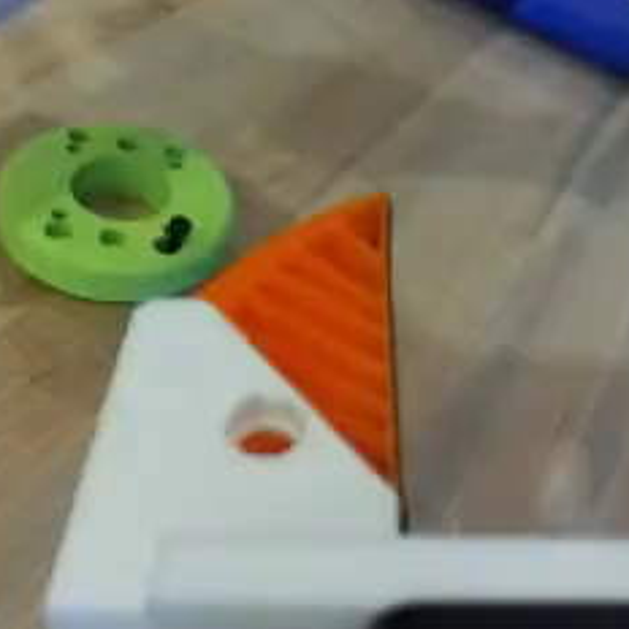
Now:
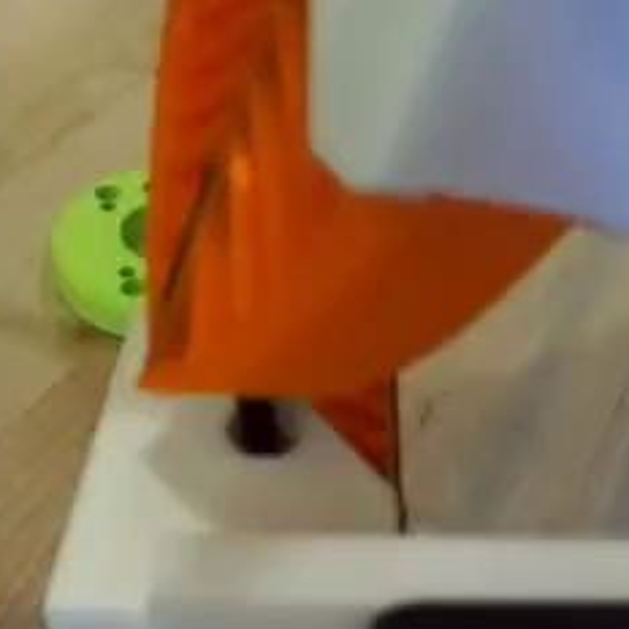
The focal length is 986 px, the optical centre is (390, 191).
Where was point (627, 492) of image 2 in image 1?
[567, 501]
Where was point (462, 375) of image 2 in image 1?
[414, 369]
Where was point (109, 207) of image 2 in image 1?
[75, 157]
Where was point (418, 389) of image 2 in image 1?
hidden
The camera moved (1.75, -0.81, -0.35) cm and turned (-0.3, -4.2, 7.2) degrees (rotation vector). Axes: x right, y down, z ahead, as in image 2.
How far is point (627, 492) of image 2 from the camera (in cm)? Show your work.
Same point in image 1: (567, 501)
Lens distortion: small
Corrected for the turn = (567, 501) rotated by (0.3, 4.2, -7.2) degrees = (680, 471)
Parallax in x = 680 - 627 = 53 px
Pixels from centre = 680 - 390 = 290 px
Depth = (focal length * move right - pixels from centre * move ahead) / parallax = (986 * 1.75 - 290 * (-0.35)) / 53 = (1725.5 - (-101.5)) / 53 = 1827 / 53 = 34.5 cm
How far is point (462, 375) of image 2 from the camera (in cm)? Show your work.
Same point in image 1: (414, 369)
Lens distortion: small
Corrected for the turn = (414, 369) rotated by (0.3, 4.2, -7.2) degrees = (508, 356)
Parallax in x = 508 - 462 = 46 px
Pixels from centre = 508 - 390 = 118 px
Depth = (focal length * move right - pixels from centre * move ahead) / parallax = (986 * 1.75 - 118 * (-0.35)) / 46 = (1725.5 - (-41.3)) / 46 = 1766.8 / 46 = 38.4 cm
